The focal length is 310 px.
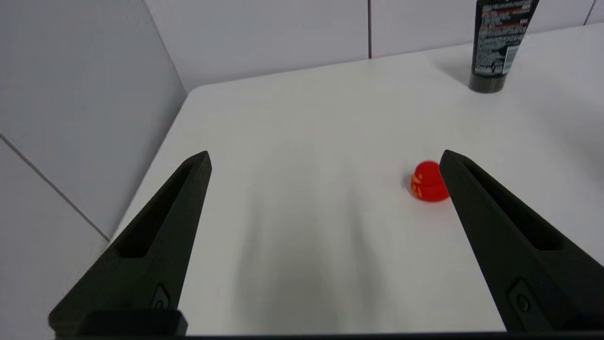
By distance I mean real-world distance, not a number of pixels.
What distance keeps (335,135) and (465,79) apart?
249mm

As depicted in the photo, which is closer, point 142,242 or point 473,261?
point 142,242

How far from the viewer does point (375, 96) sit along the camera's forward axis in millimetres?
503

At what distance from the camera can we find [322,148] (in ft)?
1.397

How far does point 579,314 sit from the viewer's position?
0.205 ft

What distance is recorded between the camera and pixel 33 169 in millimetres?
276

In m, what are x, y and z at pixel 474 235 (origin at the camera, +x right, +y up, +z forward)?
(0.056, -0.020, 0.101)

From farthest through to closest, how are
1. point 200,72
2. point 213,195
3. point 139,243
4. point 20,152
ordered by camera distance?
point 200,72 → point 213,195 → point 20,152 → point 139,243

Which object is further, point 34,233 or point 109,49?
point 109,49

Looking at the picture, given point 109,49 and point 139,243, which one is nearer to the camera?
point 139,243

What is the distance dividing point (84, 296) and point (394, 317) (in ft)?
0.783

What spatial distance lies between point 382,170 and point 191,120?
1.163 feet

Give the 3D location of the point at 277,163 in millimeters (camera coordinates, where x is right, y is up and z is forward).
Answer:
(-39, 15, 417)

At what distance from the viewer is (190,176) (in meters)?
0.104

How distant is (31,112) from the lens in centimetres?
28.1

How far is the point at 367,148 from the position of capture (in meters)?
0.410

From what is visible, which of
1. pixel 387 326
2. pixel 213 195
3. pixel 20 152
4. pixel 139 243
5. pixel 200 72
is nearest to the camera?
pixel 139 243

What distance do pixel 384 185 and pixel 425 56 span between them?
0.352 meters

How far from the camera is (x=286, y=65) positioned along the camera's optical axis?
0.624 m

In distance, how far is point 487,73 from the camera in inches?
17.41

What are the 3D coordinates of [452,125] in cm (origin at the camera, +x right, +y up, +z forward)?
(20.1, 6.7, 41.8)

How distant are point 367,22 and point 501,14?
0.771 feet

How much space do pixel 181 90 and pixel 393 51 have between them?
44.5cm
